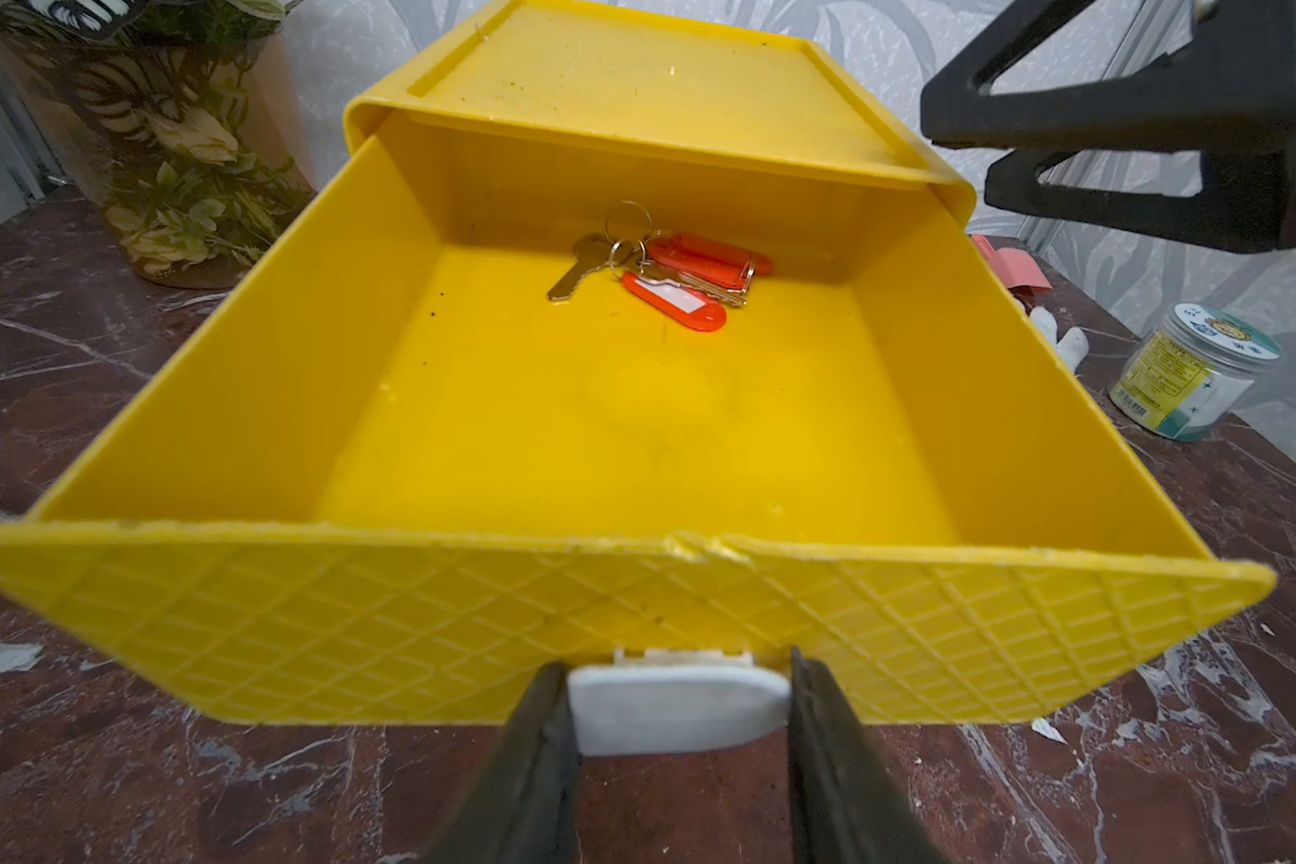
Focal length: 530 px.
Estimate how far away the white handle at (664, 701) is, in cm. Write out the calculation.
True size ≈ 3.4 cm
Opposite edges: (570, 706), (789, 695)
Size in the image = √((789 - 570)² + (706 - 695)²) = 219 px
Depth = focal length × true size / size in the image = 530 × 3.4 / 219 = 8.2 cm
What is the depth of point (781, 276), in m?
0.236
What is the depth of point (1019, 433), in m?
0.140
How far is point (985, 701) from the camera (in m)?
0.110
